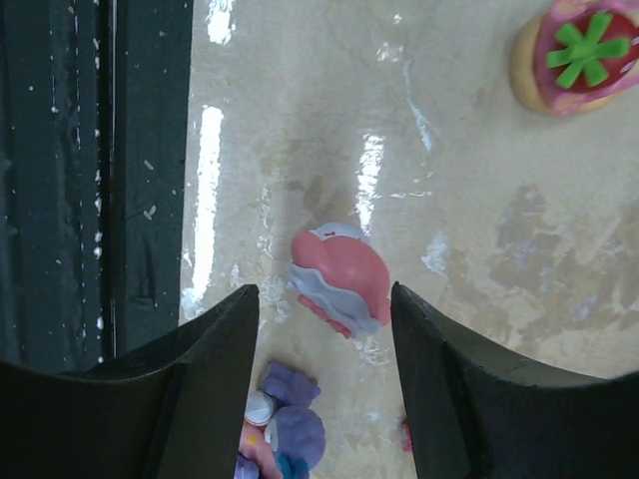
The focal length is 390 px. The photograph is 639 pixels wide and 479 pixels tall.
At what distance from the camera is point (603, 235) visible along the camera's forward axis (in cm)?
22.6

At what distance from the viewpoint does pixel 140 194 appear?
0.20 m

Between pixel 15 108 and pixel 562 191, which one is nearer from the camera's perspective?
pixel 15 108

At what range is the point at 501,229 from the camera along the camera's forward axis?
0.22m

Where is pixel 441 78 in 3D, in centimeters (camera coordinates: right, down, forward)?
(5.7, -8.4, 19.6)

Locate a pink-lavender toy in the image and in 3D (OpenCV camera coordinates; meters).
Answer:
(342, 279), at (0.006, 0.014, 0.160)

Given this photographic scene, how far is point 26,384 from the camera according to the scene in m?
0.04

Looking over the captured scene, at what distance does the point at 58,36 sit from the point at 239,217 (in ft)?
0.38

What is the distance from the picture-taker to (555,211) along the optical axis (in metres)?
0.22

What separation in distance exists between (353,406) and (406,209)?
0.421 feet

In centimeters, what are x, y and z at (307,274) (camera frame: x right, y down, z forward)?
(-0.8, 1.2, 16.2)

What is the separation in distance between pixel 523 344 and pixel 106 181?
0.843 ft

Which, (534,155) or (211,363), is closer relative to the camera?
(211,363)

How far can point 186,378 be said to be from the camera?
7.2cm

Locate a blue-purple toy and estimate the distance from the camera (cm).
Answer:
[290, 434], 19.1 cm

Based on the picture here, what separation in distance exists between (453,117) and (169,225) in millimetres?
159

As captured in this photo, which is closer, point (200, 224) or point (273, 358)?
point (200, 224)

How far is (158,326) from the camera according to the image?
8.77 inches

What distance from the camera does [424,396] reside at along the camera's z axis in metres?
0.10
